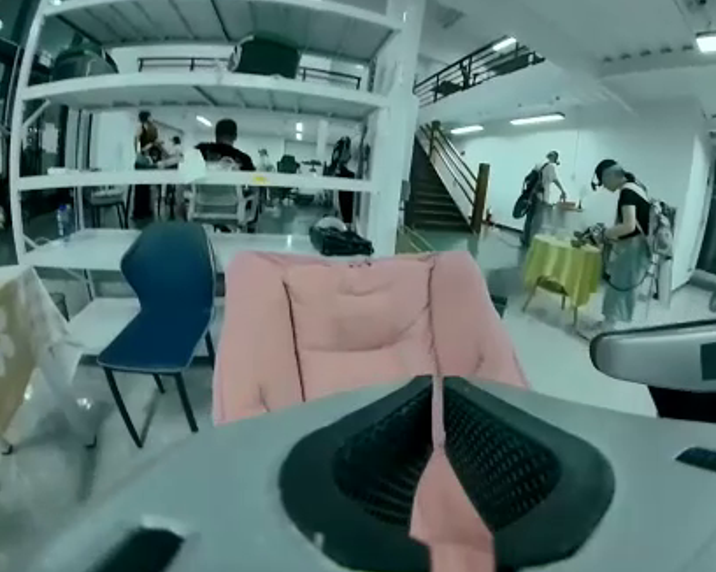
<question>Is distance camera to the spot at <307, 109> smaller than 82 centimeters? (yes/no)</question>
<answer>no</answer>
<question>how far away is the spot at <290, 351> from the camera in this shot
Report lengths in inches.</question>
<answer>Maybe 23.1 inches.</answer>
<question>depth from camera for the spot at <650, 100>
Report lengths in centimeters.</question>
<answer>Close to 158.2 centimeters.</answer>
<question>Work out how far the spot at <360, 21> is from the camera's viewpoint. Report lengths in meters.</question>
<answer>Roughly 0.944 meters from the viewpoint.</answer>
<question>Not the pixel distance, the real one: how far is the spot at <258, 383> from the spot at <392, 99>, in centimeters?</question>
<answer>~125.4 centimeters</answer>
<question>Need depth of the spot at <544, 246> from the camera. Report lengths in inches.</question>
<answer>70.3 inches or so.</answer>
